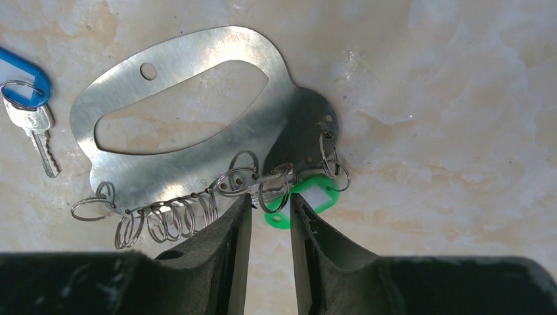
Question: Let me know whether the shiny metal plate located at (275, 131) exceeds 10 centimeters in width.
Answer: no

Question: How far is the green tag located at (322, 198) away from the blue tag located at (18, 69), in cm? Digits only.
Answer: 16.7

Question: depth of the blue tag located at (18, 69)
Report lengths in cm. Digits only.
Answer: 13.8

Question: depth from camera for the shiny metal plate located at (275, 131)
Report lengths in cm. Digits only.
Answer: 14.6

